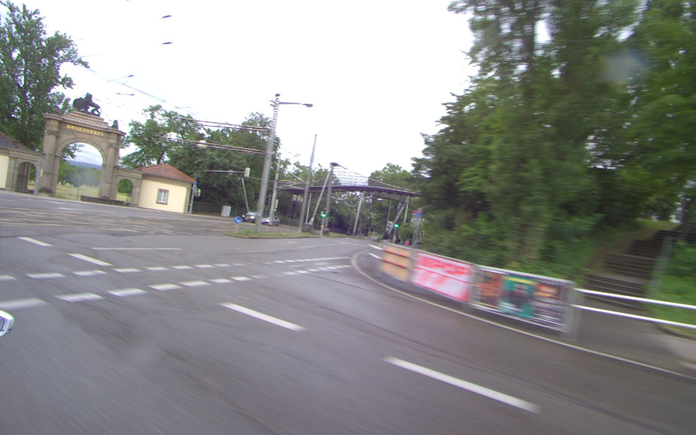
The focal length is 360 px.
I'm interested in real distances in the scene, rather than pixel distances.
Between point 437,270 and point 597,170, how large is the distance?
15.2 meters

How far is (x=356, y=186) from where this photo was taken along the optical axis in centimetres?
5204

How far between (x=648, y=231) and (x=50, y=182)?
4991cm

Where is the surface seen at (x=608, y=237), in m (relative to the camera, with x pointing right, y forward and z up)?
(13.30, 18.37, -0.51)

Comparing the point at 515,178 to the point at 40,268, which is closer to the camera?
the point at 40,268

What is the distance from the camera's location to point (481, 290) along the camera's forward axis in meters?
8.10

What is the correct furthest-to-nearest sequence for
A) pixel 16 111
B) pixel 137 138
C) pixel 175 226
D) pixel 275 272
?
1. pixel 137 138
2. pixel 16 111
3. pixel 175 226
4. pixel 275 272

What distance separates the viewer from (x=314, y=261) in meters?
14.5

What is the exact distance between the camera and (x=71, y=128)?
1466 inches

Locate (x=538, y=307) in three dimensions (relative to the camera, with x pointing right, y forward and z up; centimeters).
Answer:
(382, 722, -157)

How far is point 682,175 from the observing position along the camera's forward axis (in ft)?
57.2

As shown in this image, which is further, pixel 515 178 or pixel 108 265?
pixel 515 178

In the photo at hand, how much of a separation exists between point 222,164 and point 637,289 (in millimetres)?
44574

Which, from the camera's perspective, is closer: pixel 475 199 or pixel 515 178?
pixel 515 178

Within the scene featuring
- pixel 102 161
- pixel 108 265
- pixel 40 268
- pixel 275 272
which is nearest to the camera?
pixel 40 268

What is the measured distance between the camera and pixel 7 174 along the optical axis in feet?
120

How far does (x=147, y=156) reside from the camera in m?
57.3

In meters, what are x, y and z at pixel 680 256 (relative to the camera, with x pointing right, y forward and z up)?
(12.38, 13.39, -1.04)

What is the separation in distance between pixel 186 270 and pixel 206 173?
43671 mm

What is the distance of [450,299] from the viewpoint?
927 centimetres

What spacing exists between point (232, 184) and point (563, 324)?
4660 centimetres

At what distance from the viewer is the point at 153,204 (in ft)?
143

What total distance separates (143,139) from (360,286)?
2568 inches
